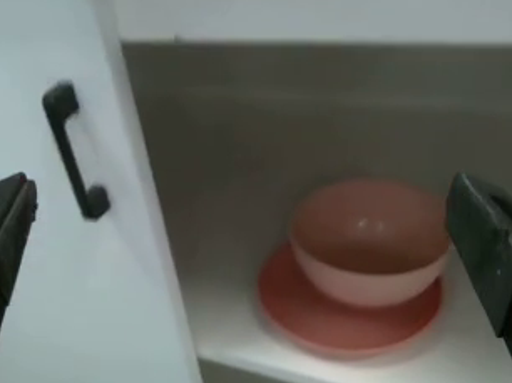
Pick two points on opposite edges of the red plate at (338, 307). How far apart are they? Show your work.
True size ≈ 14.8 cm
Edge pixels: (259, 289), (422, 327)
Apparent size = √((422 - 259)² + (327 - 289)²) = 167 px
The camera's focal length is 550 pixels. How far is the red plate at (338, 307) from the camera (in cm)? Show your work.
Depth = focal length · true size / apparent size = 550 · 14.8 / 167 = 48.7 cm
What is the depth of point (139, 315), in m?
0.470
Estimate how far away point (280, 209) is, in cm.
64.2
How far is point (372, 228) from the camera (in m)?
0.555
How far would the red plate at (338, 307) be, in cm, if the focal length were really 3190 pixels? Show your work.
Depth = focal length · true size / apparent size = 3190 · 14.8 / 167 = 282.7 cm
